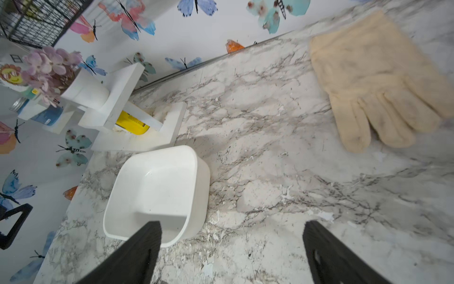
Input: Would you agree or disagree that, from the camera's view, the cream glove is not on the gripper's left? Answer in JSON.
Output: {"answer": "agree"}
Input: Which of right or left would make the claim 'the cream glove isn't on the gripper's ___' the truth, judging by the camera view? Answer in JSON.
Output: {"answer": "left"}
